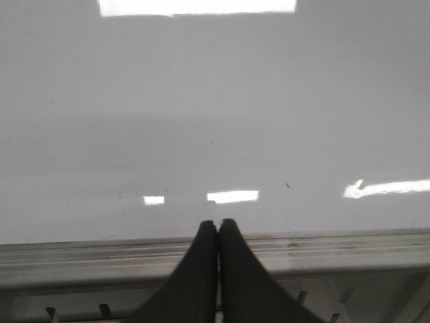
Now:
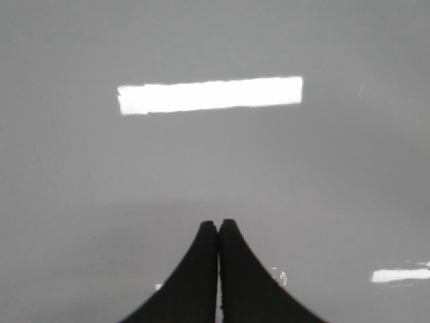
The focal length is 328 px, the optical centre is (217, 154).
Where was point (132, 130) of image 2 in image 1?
out of view
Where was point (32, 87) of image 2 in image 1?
out of view
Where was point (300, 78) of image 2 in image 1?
out of view
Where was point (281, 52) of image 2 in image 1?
out of view
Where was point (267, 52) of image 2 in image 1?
out of view
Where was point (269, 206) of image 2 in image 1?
[263, 76]
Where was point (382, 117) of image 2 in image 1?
out of view
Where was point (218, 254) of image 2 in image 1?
on the gripper
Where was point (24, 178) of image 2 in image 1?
out of view
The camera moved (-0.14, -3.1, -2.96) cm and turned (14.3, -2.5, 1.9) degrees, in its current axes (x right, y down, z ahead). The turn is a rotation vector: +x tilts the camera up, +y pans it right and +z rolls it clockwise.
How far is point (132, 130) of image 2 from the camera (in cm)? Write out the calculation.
Same point in image 1: out of view, so can't triangulate
Depth by eye ≈ 22.0 cm
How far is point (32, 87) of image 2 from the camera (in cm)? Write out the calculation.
Same point in image 1: out of view, so can't triangulate
Depth by eye ≈ 22.5 cm
